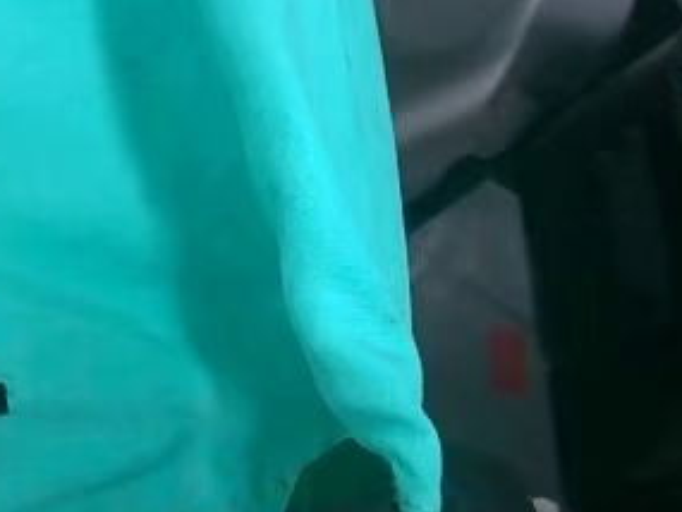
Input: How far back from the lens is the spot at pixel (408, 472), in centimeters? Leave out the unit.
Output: 7.7
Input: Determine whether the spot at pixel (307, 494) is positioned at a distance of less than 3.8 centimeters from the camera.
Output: No.
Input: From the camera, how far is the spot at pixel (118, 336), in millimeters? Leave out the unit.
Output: 120
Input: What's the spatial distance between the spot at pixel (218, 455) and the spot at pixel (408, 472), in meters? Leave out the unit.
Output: 0.041
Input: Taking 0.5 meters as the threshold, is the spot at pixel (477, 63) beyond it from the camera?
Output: No.
